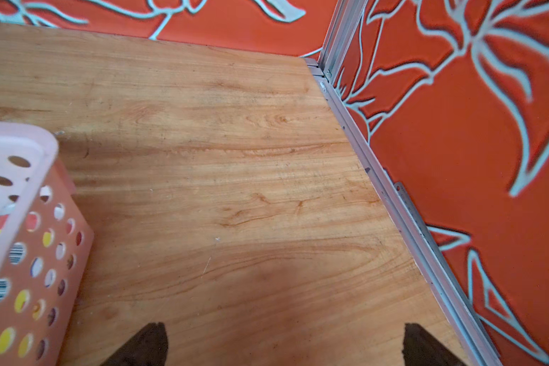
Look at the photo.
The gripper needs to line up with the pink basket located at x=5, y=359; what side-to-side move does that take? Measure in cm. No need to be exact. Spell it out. twelve centimetres left
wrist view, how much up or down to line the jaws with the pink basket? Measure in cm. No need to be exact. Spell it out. one centimetre down
